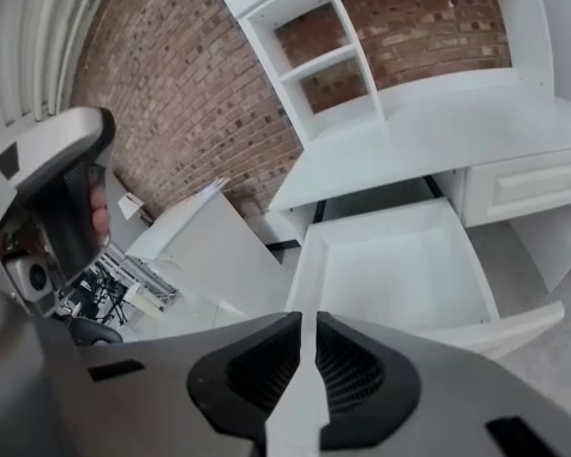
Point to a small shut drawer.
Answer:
(547,186)

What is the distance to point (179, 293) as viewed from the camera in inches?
71.80

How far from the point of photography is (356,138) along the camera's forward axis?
18.13 inches

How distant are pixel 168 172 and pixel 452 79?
1901 mm

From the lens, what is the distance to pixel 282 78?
0.48m

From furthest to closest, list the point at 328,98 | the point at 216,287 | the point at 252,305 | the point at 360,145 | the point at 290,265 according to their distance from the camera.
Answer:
the point at 290,265 → the point at 252,305 → the point at 216,287 → the point at 328,98 → the point at 360,145

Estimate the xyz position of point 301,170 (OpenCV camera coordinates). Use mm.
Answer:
(42, -156, 473)

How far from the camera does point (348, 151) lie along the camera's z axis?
0.42 metres

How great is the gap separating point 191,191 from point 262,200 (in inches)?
25.80

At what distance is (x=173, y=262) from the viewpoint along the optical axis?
78.2 cm

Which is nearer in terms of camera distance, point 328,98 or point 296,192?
point 296,192

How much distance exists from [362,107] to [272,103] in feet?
1.47

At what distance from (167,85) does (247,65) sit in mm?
578

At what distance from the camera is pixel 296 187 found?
1.348 feet

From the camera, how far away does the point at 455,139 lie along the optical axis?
24.4 centimetres

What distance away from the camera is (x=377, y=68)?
554mm

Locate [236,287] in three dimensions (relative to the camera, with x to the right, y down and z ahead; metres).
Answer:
(-0.292, 0.347, 1.049)

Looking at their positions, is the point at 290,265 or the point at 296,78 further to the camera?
the point at 290,265
